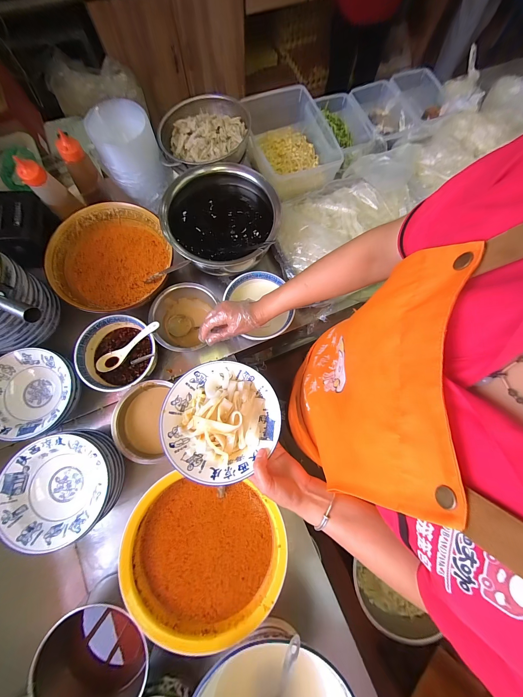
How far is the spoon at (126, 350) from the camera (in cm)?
60.2
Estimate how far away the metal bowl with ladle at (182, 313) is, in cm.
64.0
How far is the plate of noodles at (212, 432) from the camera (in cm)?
42.1
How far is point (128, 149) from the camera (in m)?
0.59
